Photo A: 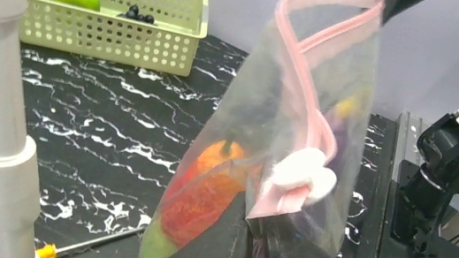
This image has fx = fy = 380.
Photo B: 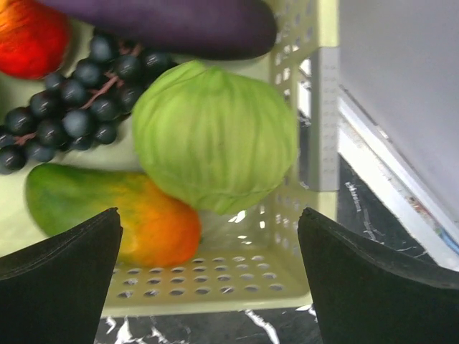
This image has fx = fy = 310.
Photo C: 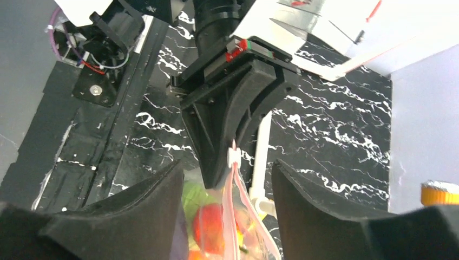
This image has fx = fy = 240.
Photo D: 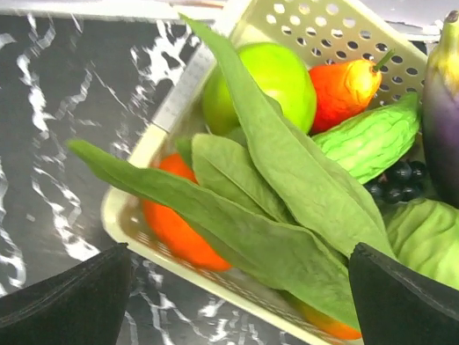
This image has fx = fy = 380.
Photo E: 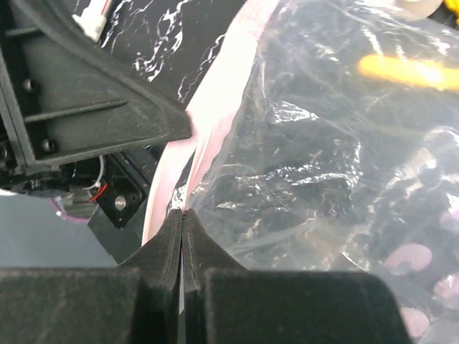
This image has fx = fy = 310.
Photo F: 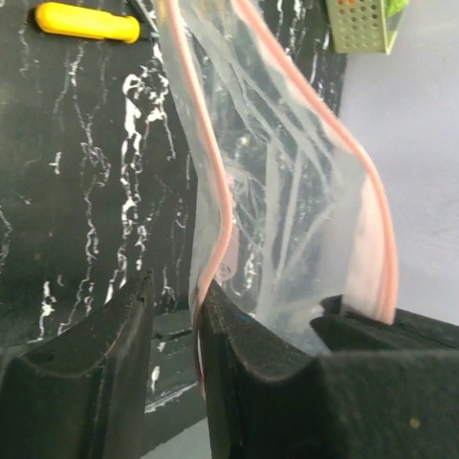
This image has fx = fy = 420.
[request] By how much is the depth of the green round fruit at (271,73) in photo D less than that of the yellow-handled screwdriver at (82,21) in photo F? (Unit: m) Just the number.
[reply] 0.040
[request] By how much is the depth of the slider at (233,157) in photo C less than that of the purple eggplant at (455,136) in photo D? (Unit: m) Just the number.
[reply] 0.062
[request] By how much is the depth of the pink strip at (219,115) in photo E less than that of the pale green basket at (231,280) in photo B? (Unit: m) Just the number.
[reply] 0.053
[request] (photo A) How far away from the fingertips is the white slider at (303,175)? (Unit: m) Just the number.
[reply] 0.051
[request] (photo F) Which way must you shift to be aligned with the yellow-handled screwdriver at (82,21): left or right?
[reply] left
